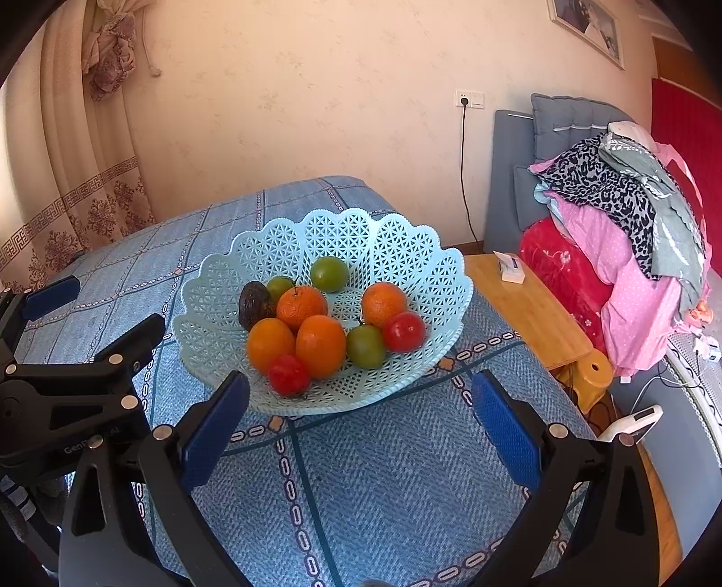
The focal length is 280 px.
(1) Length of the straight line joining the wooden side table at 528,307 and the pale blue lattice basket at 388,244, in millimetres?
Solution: 799
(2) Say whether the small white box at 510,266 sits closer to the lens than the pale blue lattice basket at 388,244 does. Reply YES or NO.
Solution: NO.
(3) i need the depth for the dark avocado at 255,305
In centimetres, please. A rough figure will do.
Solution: 20
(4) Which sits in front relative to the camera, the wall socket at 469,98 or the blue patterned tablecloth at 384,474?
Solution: blue patterned tablecloth
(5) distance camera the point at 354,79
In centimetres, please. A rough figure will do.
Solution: 89
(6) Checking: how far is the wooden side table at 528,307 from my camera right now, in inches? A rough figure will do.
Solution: 32
